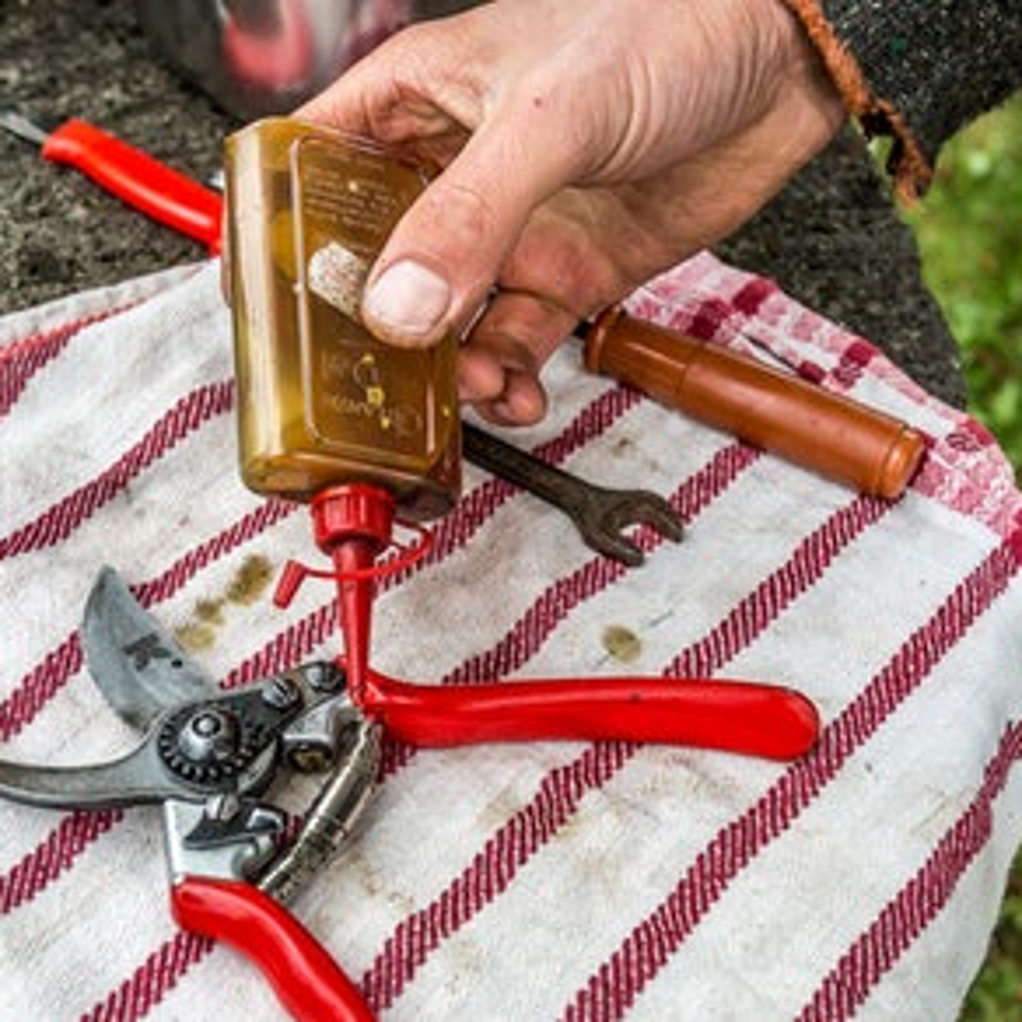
Prompt: In the real world, how wide is the wooden handle at x=757, y=404?
Response: 2.0 centimetres

Prompt: Not the pixel distance, the real one: how far is the wrench at x=575, y=495 from the red handle grip at x=600, y=712?
Response: 7.8 centimetres

Prompt: How much jaw opening does the oil bottle at x=320, y=334 require?
Response: 5.1 centimetres

Prompt: how big is the red handle grip at x=600, y=712 lengthwise
Response: 10.9 centimetres

